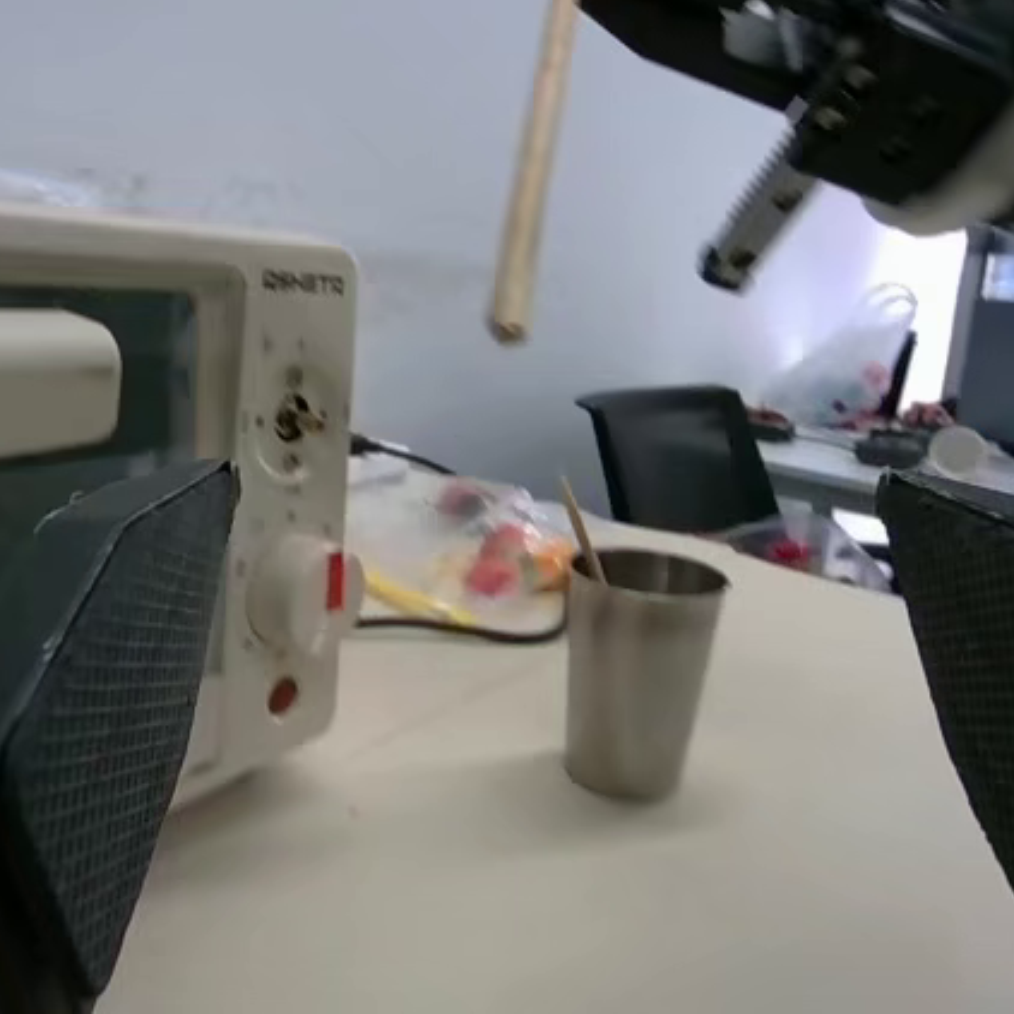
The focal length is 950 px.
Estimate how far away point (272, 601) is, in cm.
29.8
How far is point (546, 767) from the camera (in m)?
0.383
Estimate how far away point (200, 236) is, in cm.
24.6
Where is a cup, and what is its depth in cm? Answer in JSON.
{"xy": [642, 628], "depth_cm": 35.8}
